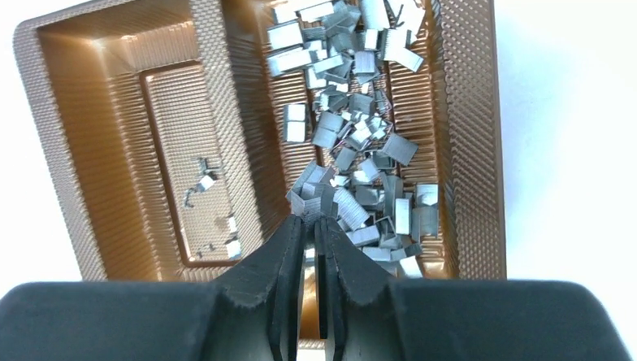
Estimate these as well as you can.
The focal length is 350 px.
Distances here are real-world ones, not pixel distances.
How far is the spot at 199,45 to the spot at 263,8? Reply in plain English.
From the spot at 199,45 to the spot at 263,8 it is 4.9 cm.
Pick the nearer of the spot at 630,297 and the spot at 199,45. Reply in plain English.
Of the spot at 630,297 and the spot at 199,45, the lower depth value goes to the spot at 199,45.
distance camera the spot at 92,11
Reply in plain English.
The spot at 92,11 is at a depth of 17.8 cm.
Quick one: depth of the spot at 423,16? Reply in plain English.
The spot at 423,16 sits 17.8 cm from the camera.
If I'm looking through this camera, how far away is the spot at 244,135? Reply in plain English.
The distance from the camera to the spot at 244,135 is 17.7 cm.
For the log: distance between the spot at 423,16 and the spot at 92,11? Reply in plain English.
The 3D distance between the spot at 423,16 and the spot at 92,11 comes to 17.0 cm.
